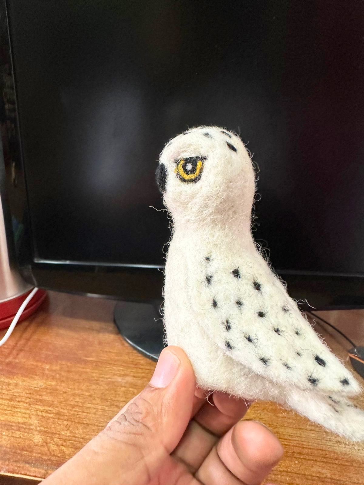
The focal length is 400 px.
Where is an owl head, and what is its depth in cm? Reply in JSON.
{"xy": [206, 175], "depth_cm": 17.8}
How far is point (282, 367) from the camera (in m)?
0.159
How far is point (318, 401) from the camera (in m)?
0.167
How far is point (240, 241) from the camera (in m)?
0.190
